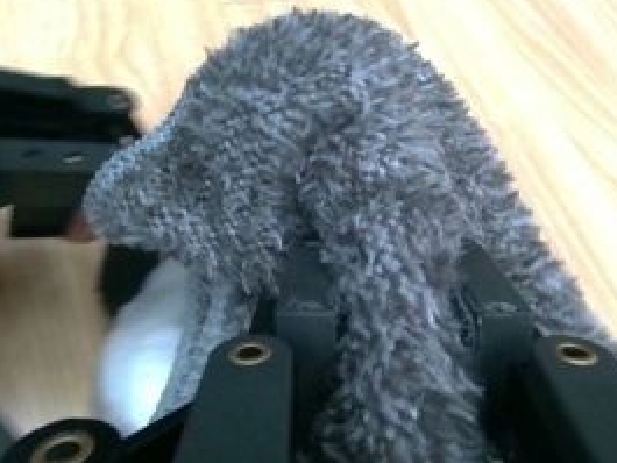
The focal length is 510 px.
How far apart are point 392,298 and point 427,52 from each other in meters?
0.246

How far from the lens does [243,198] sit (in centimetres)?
9.6

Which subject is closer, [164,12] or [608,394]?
[608,394]

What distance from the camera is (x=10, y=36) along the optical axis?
11.04 inches

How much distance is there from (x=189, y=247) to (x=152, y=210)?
0.035 feet

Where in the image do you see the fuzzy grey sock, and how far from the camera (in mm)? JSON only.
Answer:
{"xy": [373, 198], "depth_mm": 86}

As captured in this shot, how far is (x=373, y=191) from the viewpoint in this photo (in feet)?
0.283

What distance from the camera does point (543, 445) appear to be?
62mm

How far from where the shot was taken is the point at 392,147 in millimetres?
89

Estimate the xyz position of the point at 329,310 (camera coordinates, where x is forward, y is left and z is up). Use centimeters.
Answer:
(7.7, -0.3, -1.2)

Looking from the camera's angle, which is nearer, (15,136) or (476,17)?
(15,136)

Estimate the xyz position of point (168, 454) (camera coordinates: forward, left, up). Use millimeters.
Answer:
(67, 18, -29)

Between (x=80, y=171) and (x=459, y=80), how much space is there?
0.698ft

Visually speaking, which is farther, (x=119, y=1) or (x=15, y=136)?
(x=119, y=1)

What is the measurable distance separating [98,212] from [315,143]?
0.156 ft

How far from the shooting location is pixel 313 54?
9.6 centimetres

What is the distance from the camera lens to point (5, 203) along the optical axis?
142mm

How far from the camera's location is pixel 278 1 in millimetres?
300
